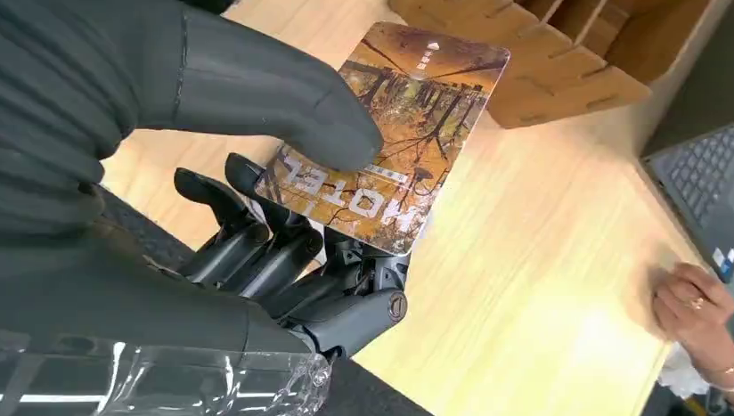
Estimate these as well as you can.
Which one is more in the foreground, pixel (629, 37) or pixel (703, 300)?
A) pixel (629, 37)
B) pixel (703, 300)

A

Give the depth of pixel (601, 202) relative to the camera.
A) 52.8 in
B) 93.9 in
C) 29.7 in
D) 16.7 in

D

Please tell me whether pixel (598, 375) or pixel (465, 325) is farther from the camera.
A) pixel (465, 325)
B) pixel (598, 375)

B

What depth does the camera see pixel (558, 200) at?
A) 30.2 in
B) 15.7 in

B

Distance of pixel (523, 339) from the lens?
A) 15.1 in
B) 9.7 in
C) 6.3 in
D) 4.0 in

A

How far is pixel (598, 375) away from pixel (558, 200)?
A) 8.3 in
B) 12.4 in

A

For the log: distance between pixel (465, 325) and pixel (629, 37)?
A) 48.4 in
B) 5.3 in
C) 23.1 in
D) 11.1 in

D

